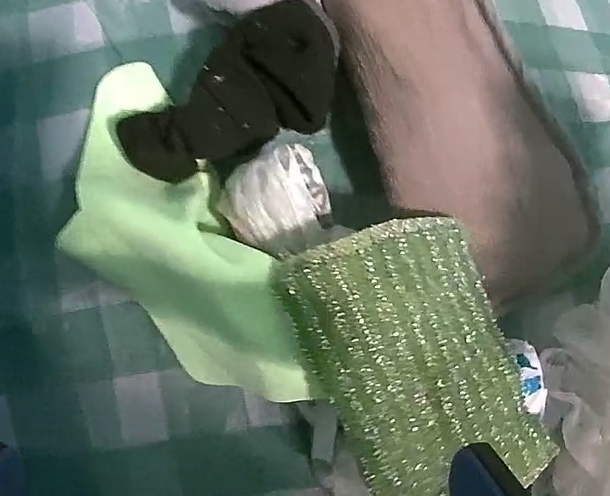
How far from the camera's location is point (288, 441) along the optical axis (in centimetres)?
21.3

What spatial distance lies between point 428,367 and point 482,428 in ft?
0.112

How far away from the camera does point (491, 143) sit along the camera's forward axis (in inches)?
8.83

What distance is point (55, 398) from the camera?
19.6 centimetres

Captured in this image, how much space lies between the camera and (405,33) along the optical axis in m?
0.210

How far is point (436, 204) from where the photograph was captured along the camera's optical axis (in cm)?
22.0

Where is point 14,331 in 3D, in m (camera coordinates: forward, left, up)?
(0.196, 0.123, -0.034)

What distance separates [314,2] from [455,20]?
65mm

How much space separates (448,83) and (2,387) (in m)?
0.234

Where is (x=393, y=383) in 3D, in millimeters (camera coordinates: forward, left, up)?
(184, -33, -48)

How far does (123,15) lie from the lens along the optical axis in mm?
221

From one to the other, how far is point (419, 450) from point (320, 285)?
0.237 ft

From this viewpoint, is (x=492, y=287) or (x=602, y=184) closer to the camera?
(x=492, y=287)

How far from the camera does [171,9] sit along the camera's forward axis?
0.226m

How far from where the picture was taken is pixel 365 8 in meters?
0.208

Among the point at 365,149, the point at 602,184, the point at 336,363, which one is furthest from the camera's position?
the point at 602,184

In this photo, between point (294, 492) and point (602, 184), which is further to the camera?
point (602, 184)

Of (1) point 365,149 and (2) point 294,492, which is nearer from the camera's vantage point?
(2) point 294,492

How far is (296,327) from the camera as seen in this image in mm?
199

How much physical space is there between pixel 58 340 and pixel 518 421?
0.633 feet

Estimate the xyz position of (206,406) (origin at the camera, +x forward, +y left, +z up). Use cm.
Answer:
(20.8, 4.0, -6.6)

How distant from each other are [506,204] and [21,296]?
0.217 metres

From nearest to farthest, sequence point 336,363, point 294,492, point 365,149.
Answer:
point 336,363 → point 294,492 → point 365,149
